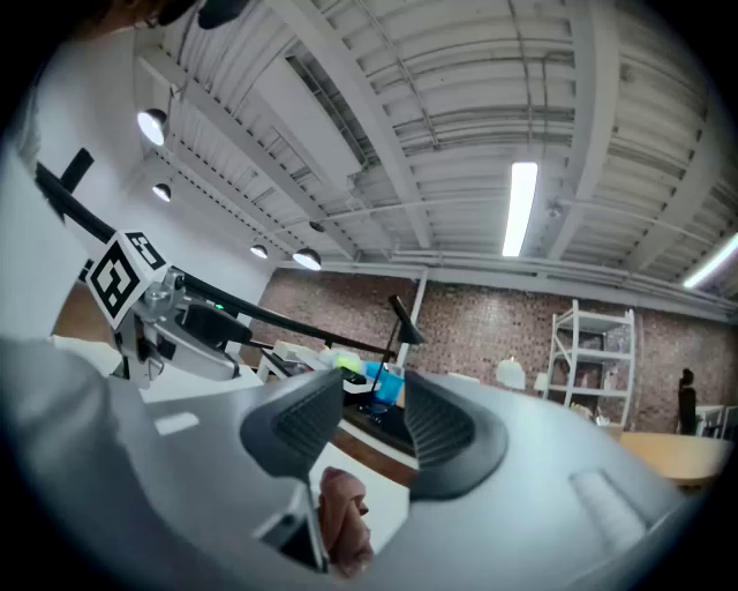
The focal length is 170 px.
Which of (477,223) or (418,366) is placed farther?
(418,366)

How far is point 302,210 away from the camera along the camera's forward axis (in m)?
2.852

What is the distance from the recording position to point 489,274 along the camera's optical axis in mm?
2476

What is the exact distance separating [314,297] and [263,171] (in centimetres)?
300.1

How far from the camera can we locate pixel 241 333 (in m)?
0.208

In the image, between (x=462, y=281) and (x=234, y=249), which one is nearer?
(x=462, y=281)

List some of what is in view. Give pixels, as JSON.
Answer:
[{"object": "cloth", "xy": [344, 521]}]

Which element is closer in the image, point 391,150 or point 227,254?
point 391,150

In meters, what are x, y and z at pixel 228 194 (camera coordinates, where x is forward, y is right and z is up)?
(3.077, -3.295, 2.173)

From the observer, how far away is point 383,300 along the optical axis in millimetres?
3300

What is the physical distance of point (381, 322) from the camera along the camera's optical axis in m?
3.123

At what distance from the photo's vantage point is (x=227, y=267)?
4504mm

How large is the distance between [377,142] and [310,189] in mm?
1754

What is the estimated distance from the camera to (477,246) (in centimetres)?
253.6

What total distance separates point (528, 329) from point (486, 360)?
75.9cm

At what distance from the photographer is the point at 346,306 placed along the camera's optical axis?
368.5 centimetres

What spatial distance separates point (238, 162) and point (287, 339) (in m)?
4.135

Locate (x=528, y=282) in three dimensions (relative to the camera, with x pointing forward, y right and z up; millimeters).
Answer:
(2101, 2390, 89)
